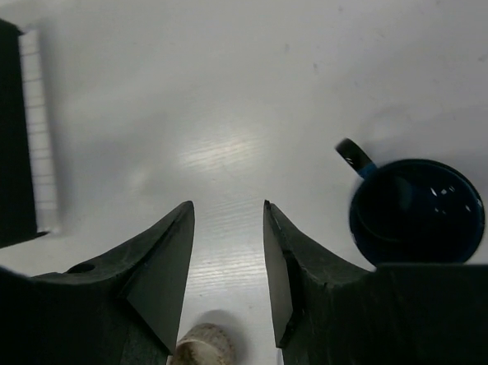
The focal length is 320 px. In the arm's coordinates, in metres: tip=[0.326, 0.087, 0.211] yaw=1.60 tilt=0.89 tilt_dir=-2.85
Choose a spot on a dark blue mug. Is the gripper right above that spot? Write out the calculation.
Dark blue mug: at (417, 211)
Going straight down, the gripper lands at: (294, 182)
Error right in the image ≈ 0.116 m
Error up in the image ≈ -0.024 m
Image right, in the arm's axes = (cos(yaw), sin(yaw)) = (cos(1.60), sin(1.60)) = (-0.029, 1.000)
Image up, in the arm's axes = (-sin(yaw), cos(yaw)) = (-1.000, -0.029)
Move = error right × image right + error up × image up = 0.116 × (-0.029, 1.000) + (-0.024) × (-1.000, -0.029) = (0.021, 0.117) m
Goal = tip + move = (0.326, 0.087) + (0.021, 0.117) = (0.347, 0.204) m
Length of the move = √(0.021² + 0.117²) = 0.119 m
Lined up (within 0.02 m)? 0.119 ≥ 0.02, so no
